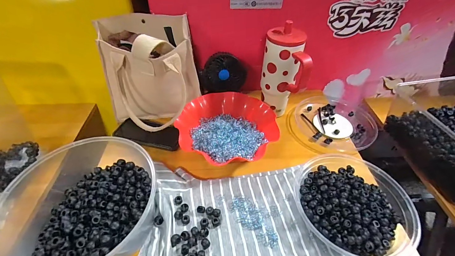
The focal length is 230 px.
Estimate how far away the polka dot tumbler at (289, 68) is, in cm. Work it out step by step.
Opposite edges: (290, 20), (277, 116)
True size ≈ 23.6 cm
Size in pixels = √((290 - 277)² + (116 - 20)²) = 97 px
Depth = focal length × true size / size in pixels = 230 × 23.6 / 97 = 56.0 cm
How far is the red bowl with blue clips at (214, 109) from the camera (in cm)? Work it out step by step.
Opposite edges: (174, 126), (278, 126)
True size ≈ 24.5 cm
Size in pixels = 278 - 174 = 104 px
Depth = focal length × true size / size in pixels = 230 × 24.5 / 104 = 54.2 cm
